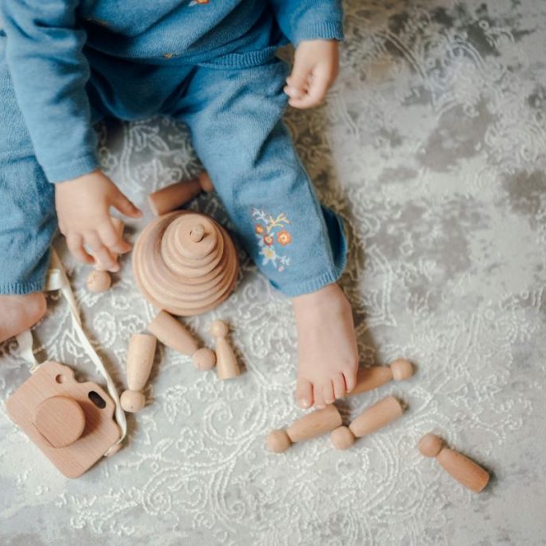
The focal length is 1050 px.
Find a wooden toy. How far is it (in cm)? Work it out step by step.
Position in the image: (65, 417)
Edges: (28, 379), (102, 456)
Size in the image = √((102 - 28)² + (456 - 379)²) = 107 px
Actual size ≈ 9.4 cm
Depth = focal length × actual size / size in the image = 1050 × 9.4 / 107 = 92.2 cm
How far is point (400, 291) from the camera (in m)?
0.962
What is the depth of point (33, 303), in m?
0.929
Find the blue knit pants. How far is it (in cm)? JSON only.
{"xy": [219, 142], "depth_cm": 90.7}
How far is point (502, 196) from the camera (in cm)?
97.6
